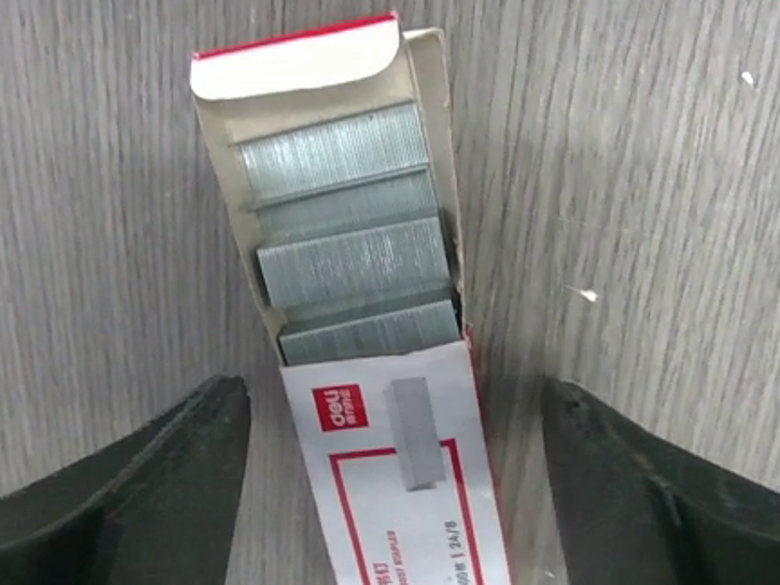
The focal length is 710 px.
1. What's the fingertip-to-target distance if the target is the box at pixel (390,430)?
0.008 m
